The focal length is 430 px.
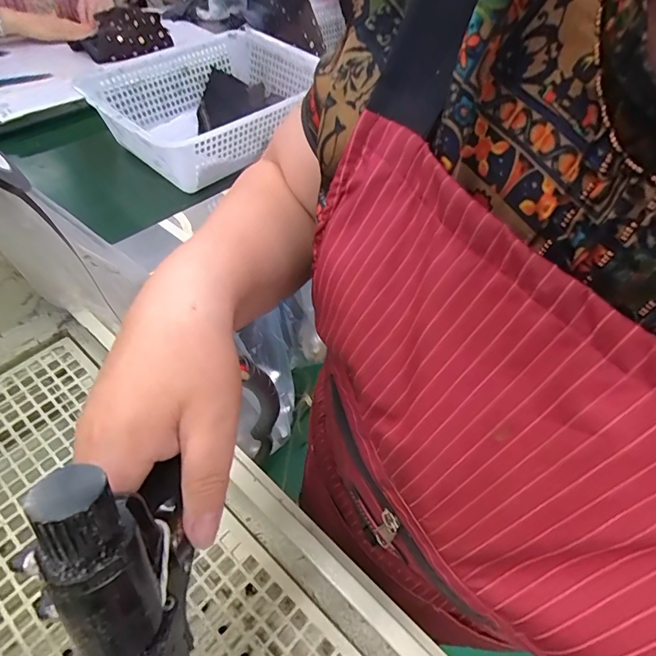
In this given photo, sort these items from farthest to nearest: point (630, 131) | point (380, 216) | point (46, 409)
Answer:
point (46, 409)
point (380, 216)
point (630, 131)

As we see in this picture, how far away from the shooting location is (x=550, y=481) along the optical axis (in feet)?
0.52

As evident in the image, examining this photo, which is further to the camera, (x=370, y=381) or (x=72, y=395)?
(x=72, y=395)

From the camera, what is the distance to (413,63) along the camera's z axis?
0.609 feet

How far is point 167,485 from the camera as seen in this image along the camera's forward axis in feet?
0.65

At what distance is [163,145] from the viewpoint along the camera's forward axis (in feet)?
2.07

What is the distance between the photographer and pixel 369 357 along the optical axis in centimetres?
20.8

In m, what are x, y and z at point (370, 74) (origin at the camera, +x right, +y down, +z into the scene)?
(0.020, -0.120, 0.202)

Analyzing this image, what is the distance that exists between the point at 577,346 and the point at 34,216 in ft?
1.23

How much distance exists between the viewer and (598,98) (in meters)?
0.14

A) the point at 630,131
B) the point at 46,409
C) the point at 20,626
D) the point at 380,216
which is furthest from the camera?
the point at 46,409

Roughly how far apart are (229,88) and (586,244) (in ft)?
3.11

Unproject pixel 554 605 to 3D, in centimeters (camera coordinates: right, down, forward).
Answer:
(9.0, 11.0, 16.9)

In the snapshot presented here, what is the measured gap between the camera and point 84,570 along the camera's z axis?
0.12m

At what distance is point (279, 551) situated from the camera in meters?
0.35

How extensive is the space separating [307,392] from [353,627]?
89.5cm

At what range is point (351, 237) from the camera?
0.21 metres

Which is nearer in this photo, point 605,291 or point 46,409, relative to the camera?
point 605,291

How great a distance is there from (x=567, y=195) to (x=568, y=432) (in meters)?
0.08

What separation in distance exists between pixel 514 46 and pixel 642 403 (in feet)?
0.45

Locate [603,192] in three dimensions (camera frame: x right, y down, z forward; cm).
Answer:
(9.3, -4.5, 14.3)

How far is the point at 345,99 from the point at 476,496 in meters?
0.19

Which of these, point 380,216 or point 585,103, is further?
point 380,216
